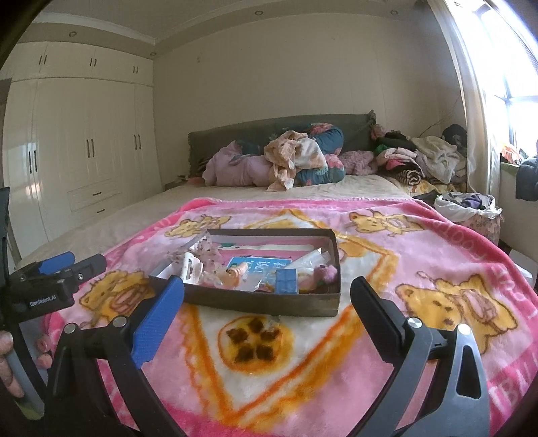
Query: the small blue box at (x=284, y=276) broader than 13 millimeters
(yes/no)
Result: yes
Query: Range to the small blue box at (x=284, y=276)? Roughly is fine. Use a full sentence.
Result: The depth of the small blue box at (x=284, y=276) is 274 millimeters.
